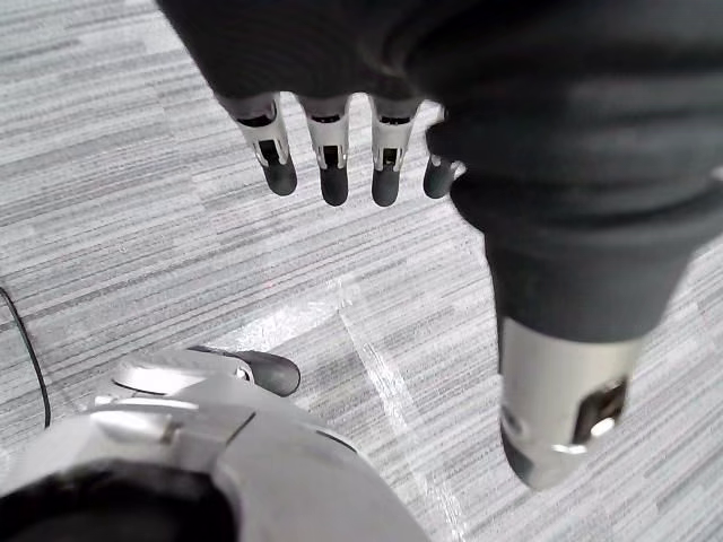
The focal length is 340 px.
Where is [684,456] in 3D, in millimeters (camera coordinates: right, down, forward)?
(638, 358, 688)

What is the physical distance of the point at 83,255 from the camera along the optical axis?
1.595ft

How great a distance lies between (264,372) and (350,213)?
29.1cm

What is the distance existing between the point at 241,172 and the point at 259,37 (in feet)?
1.726

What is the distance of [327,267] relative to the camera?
0.567 metres

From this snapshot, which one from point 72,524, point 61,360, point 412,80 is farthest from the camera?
point 61,360

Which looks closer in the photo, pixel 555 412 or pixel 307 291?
pixel 555 412

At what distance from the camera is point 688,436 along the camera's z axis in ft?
2.290

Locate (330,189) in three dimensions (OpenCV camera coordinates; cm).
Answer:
(-2.4, -5.6, 20.6)

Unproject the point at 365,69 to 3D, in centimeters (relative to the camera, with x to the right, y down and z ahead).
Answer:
(-0.1, -4.9, 7.9)

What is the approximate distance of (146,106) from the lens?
527 millimetres

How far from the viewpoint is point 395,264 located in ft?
1.959

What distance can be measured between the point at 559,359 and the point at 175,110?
64.6 cm

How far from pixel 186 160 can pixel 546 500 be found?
834 millimetres

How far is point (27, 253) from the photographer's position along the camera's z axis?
470mm

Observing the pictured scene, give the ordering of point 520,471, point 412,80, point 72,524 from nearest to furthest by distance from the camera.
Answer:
point 412,80 < point 520,471 < point 72,524

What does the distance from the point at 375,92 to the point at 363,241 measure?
0.495m

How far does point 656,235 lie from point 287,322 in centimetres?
52.3

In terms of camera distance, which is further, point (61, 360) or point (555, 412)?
point (61, 360)

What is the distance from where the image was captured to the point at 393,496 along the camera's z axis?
19.1cm

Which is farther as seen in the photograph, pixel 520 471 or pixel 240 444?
pixel 240 444

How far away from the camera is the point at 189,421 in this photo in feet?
0.631

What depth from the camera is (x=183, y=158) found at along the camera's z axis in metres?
0.530
